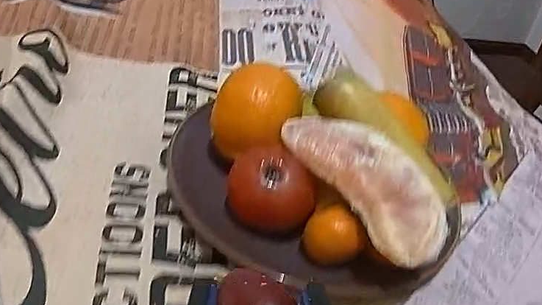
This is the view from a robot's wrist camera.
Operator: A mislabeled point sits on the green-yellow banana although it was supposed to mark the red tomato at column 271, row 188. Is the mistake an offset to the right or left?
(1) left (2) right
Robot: (2)
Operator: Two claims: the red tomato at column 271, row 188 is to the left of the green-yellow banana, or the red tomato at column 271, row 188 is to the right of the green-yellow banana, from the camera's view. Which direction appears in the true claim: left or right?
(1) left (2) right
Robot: (1)
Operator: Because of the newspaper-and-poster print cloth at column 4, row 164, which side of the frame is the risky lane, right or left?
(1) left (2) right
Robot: (1)
